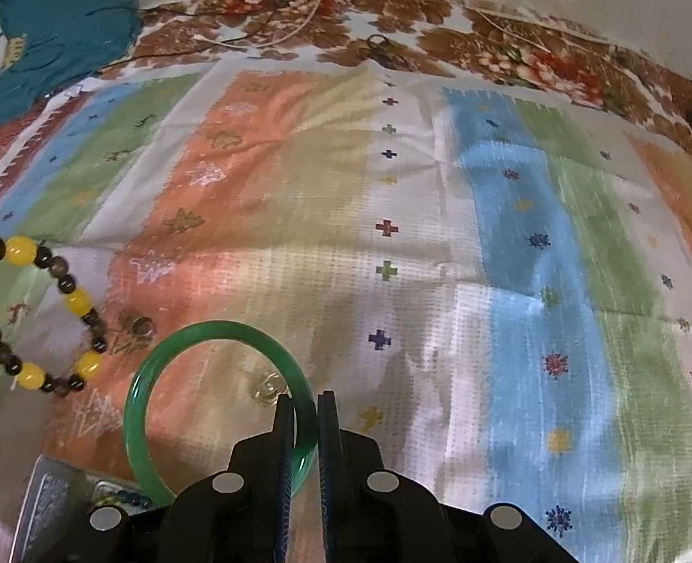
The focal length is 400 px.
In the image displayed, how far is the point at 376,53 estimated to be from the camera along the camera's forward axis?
0.60 m

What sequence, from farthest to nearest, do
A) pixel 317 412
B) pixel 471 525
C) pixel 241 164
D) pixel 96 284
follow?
pixel 241 164 > pixel 96 284 > pixel 317 412 > pixel 471 525

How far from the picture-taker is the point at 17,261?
11.5 centimetres

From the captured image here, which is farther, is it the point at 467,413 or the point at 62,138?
the point at 62,138

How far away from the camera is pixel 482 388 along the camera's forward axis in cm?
25.3

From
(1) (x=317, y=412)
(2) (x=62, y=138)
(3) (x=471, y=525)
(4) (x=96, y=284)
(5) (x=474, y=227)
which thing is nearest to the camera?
(3) (x=471, y=525)

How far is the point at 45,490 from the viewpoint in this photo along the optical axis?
5.69 inches

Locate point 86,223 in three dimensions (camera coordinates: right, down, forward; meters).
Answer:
(-0.264, -0.065, 0.338)

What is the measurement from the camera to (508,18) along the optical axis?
66.3 cm

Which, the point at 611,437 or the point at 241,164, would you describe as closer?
the point at 611,437

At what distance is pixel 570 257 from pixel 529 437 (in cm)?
17.9

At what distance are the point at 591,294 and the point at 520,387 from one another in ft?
0.42

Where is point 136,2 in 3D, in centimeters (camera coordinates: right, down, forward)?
(-52.5, -75.8, 73.7)

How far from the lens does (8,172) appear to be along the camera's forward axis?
425 millimetres

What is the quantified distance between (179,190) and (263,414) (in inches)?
9.92

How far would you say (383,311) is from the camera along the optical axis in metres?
0.29

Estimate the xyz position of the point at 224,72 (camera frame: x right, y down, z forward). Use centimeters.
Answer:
(-18.5, -33.9, 54.4)

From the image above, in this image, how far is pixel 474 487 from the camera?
21.1 centimetres

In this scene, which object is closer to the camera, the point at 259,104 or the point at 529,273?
the point at 529,273

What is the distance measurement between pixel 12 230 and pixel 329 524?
19.07 inches

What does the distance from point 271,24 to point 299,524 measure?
0.82 metres

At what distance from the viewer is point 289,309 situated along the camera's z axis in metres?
0.29
